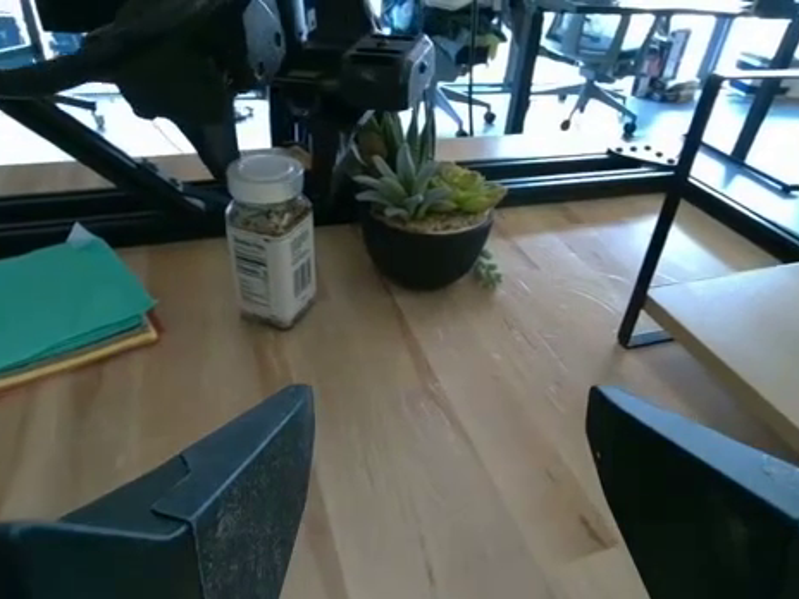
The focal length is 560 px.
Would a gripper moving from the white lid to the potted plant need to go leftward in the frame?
no
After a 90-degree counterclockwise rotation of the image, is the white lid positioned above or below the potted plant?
below
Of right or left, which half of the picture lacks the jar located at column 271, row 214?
right
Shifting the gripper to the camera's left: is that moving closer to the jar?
yes
